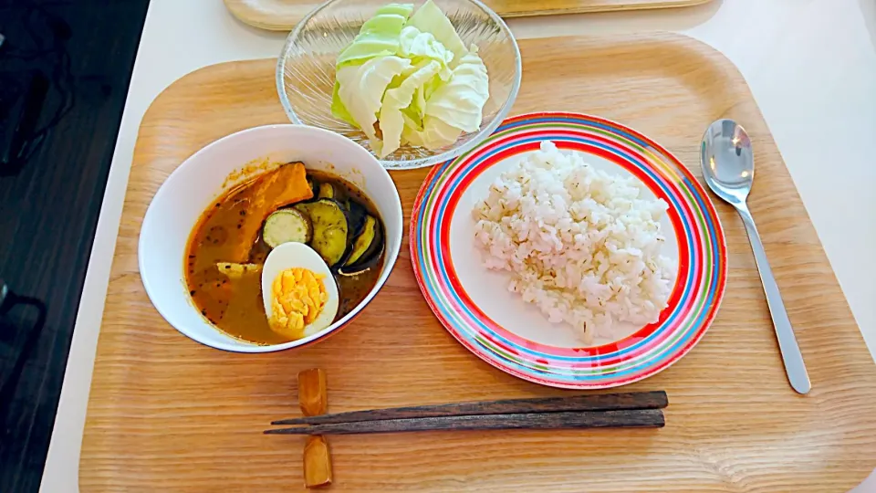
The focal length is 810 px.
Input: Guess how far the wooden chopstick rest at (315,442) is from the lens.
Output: 43.2 cm
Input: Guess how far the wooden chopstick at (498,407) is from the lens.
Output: 44.2 cm
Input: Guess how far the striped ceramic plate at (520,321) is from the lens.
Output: 46.9 cm
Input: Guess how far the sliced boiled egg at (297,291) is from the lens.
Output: 45.4 cm
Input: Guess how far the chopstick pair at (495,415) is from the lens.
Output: 43.9 cm
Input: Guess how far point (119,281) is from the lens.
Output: 48.9 cm
